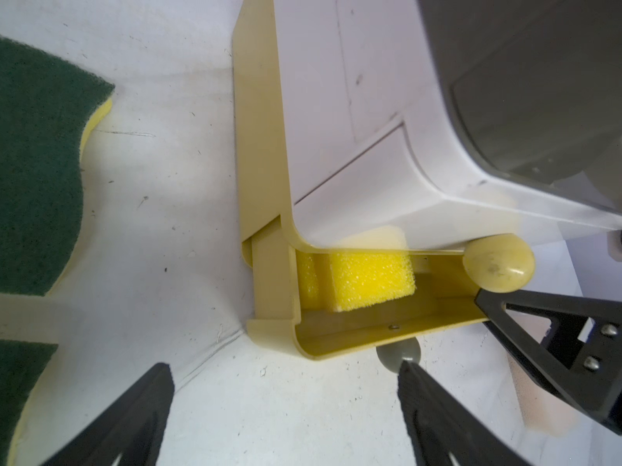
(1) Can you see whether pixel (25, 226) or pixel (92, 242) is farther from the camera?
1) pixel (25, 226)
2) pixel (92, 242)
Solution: 2
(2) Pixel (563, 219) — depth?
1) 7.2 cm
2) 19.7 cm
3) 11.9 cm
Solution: 3
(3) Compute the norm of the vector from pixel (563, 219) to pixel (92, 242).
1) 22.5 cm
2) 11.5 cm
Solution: 1
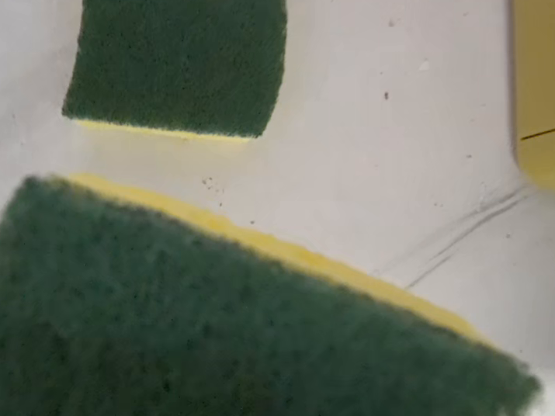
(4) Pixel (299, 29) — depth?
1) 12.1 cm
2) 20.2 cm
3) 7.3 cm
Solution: 2
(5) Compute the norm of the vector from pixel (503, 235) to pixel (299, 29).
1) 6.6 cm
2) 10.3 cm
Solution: 2
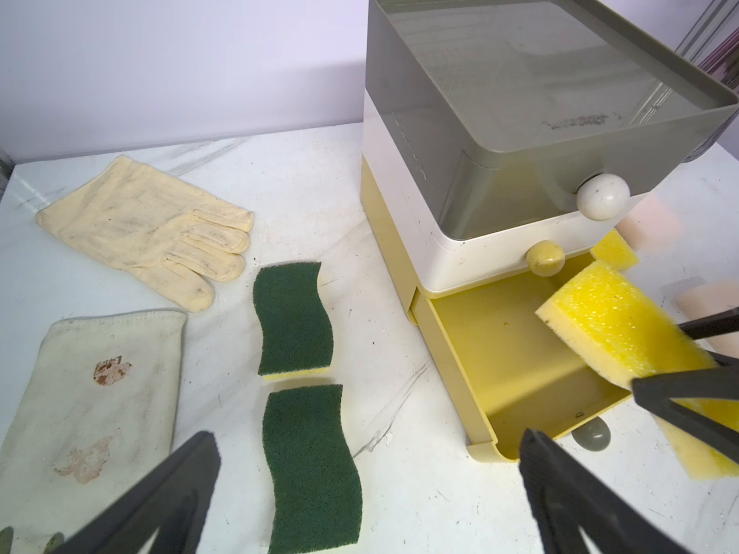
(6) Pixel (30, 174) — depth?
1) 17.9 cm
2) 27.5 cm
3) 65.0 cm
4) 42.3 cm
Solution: 4
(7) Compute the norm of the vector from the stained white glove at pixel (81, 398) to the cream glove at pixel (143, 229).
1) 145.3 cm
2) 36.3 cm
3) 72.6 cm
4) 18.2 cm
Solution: 4
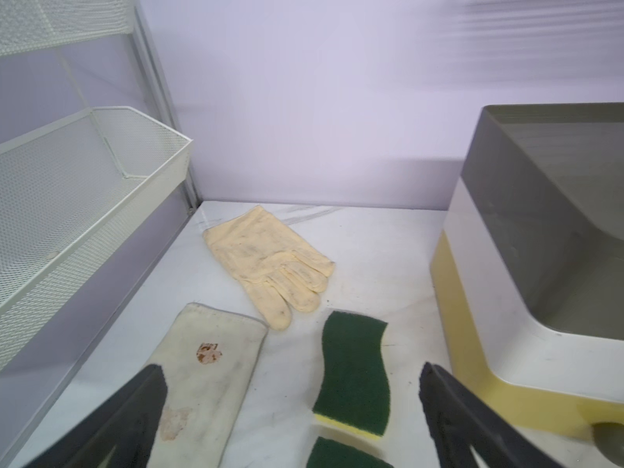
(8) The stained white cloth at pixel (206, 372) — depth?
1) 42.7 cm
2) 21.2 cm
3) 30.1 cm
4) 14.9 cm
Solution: 3
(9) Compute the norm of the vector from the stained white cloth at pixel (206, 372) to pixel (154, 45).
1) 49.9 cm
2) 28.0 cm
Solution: 1
